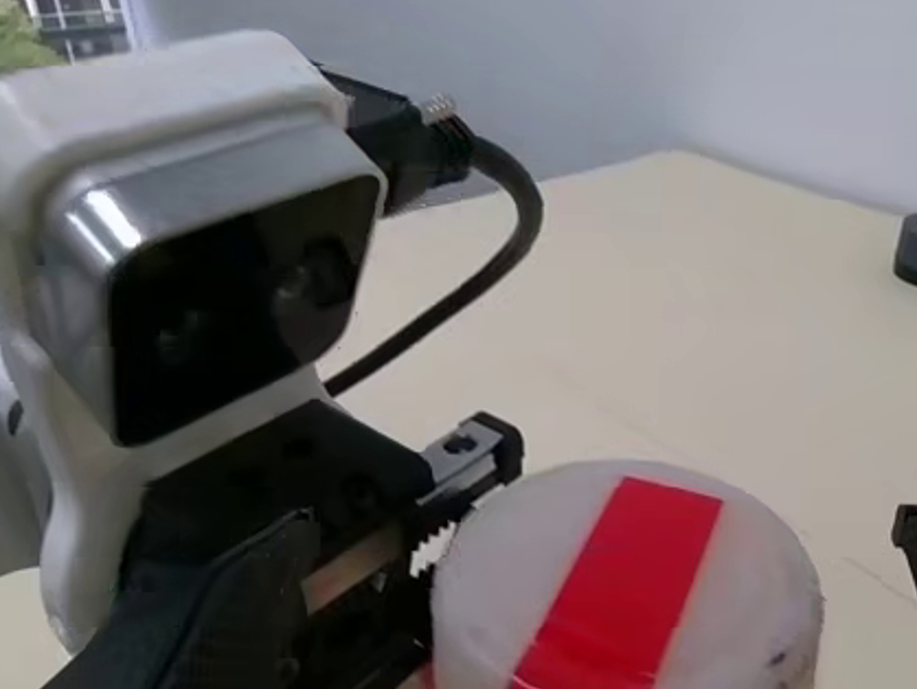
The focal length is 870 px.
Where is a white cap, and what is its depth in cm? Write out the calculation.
Location: (630, 606)
Edges: (435, 659), (814, 659)
Span in pixels = 814 - 435 = 379 px
Actual span ≈ 4.1 cm
Depth = focal length × actual span / span in pixels = 870 × 4.1 / 379 = 9.4 cm
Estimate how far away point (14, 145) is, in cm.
9.3
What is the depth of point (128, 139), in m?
0.098
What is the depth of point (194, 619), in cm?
7.3
